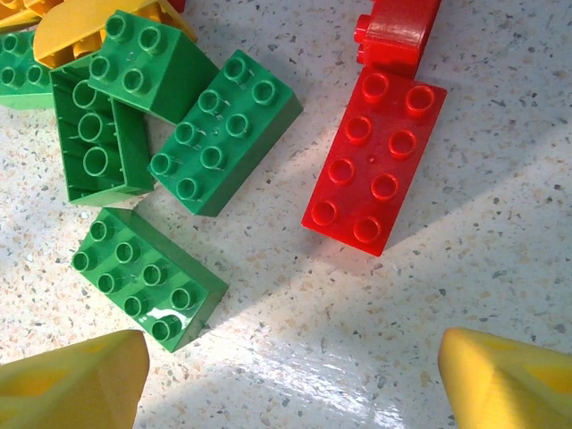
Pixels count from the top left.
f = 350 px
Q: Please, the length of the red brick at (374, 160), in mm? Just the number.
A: 61
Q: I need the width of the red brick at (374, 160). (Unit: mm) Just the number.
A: 31
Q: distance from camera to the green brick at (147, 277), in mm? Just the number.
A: 143
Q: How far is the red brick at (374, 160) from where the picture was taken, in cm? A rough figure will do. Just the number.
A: 12
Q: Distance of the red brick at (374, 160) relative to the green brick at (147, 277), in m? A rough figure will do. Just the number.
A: 0.10
